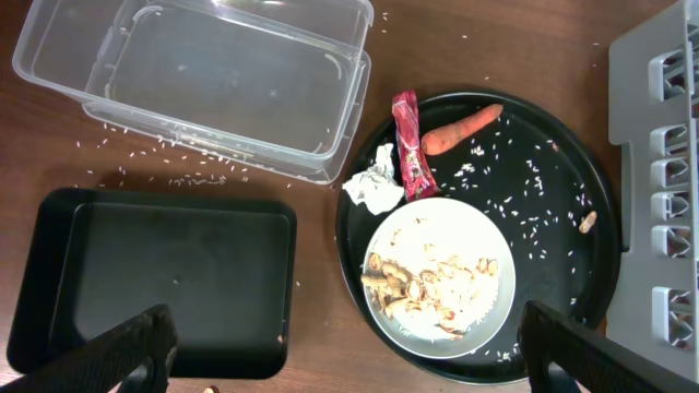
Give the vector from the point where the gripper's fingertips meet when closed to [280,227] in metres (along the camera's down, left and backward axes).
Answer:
(0.003, 0.083, -0.332)

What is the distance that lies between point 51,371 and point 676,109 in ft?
1.884

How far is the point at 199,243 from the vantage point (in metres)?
0.414

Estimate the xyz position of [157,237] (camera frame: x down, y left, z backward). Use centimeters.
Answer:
(4.7, 22.4, -41.0)

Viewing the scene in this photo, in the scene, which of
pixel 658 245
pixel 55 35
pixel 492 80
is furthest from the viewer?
pixel 492 80

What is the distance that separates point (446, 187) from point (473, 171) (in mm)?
44

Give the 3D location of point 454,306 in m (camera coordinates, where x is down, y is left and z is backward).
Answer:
(0.131, -0.126, -0.425)

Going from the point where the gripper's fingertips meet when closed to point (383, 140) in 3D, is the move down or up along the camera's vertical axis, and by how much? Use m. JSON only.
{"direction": "up", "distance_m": 0.105}

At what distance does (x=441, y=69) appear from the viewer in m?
0.487

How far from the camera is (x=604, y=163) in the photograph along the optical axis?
0.490 metres

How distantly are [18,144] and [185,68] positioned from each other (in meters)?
0.210

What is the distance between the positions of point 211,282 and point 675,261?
0.522 meters

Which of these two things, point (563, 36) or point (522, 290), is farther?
point (563, 36)

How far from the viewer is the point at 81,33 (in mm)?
392

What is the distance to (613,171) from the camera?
48.9 centimetres

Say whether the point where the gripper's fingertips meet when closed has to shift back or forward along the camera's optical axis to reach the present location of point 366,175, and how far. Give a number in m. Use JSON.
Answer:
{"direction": "forward", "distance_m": 0.332}

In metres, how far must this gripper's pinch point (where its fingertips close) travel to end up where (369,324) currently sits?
0.326

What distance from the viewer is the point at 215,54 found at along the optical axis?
0.453 meters

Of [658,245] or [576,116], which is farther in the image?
[576,116]

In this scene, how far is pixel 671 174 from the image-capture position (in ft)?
1.354

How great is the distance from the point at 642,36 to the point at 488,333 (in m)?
0.444

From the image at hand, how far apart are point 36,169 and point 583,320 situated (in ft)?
2.250

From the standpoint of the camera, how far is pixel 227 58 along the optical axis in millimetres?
453

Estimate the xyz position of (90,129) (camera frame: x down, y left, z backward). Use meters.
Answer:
(-0.081, 0.313, -0.423)

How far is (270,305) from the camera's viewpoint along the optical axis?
0.412m

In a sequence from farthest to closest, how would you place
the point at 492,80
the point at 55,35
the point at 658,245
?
the point at 492,80
the point at 658,245
the point at 55,35

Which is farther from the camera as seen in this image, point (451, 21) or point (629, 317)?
point (451, 21)
